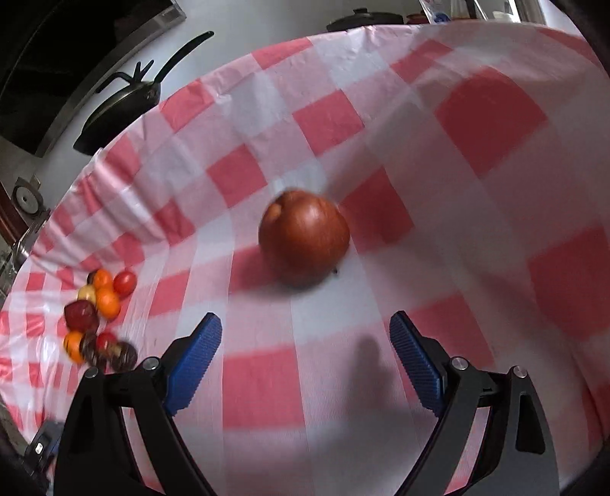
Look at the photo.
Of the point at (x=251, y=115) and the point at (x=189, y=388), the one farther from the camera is the point at (x=251, y=115).
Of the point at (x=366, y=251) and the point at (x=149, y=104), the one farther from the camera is the point at (x=149, y=104).
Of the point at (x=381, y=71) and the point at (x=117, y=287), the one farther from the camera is the point at (x=117, y=287).
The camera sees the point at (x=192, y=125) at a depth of 0.195 m.
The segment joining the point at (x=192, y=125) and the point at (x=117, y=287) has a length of 0.222 m.
